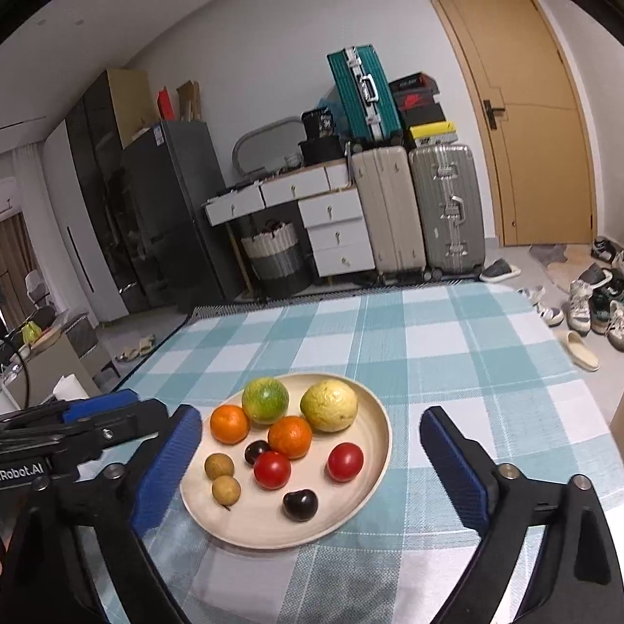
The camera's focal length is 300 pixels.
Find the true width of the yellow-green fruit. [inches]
approx. 2.0 in

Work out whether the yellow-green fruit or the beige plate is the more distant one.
the yellow-green fruit

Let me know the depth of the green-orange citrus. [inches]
approx. 11.2 in

